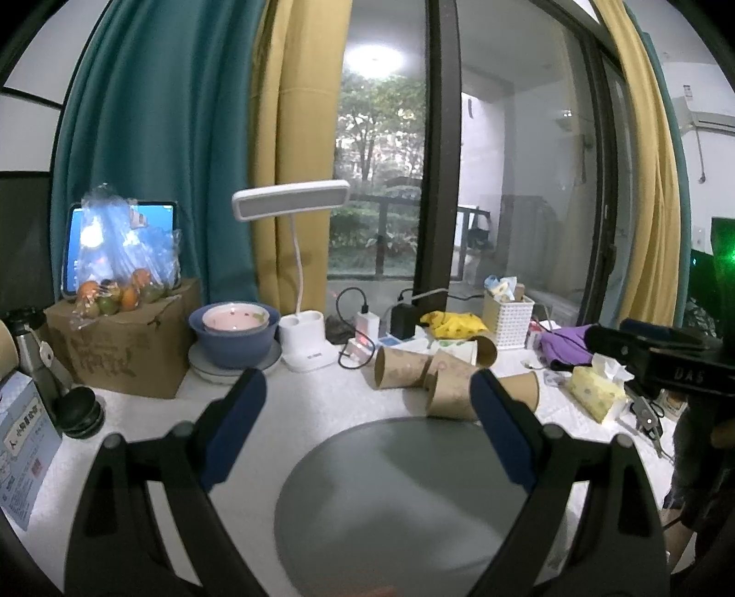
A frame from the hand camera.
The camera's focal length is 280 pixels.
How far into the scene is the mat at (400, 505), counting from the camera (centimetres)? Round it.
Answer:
23 centimetres
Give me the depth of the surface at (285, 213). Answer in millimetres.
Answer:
351 millimetres
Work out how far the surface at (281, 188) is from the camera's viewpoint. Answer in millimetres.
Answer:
316 millimetres
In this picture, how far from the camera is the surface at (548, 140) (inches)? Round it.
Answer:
28 inches
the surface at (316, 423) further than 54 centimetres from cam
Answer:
Nope
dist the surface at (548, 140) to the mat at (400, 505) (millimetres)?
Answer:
1062 millimetres
